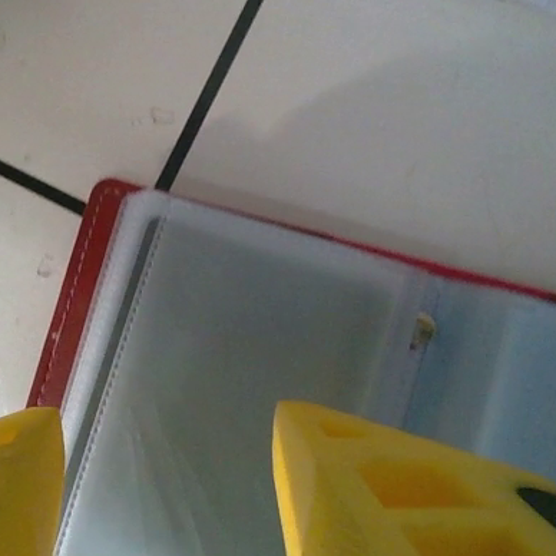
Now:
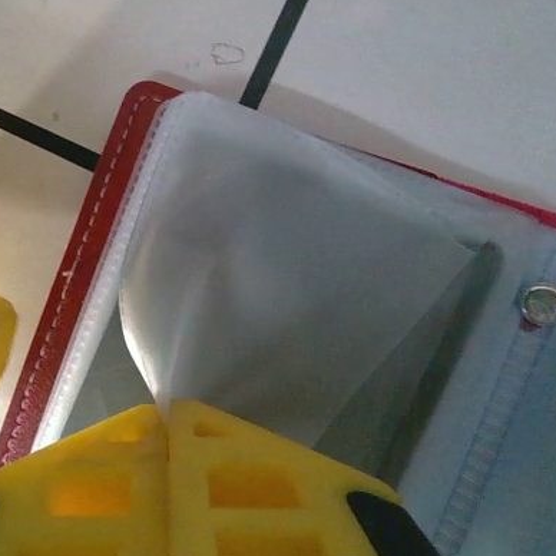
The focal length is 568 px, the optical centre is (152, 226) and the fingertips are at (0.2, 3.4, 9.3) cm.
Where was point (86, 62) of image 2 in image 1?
[51, 116]
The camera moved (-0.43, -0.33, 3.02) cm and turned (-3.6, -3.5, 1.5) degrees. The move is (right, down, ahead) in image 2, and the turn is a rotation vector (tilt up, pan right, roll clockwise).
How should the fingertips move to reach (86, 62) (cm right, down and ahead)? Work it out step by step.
In image 1: (51, 116)
Lens distortion: small
Without the rotation = (51, 116) rotated by (3.6, 3.5, -1.5) degrees = (82, 82)
Parallax in y = 82 - 62 = 20 px
Pixels from centre = 82 - 226 = -144 px
Depth = (focal length * move down - pixels from centre * move ahead) / parallax = (568 * (-0.33) - (-144) * 3.02) / 20 = (-187.44 - (-434.88)) / 20 = 247.44 / 20 = 12.4 cm
Right of the camera = (x - centre x) * depth / focal length = (86 - 152) * 12.4 / 568 = -1.4 cm
Down from the camera = (y - centre y) * depth / focal length = (62 - 226) * 12.4 / 568 = -3.6 cm
Offset = (right, down, depth) - fingertips = (-1.4, -3.6, 12.4) - (0.2, 3.4, 9.3) = (-1.6, -7.0, 3.1) cm
Is that point where the fingertips would close? no
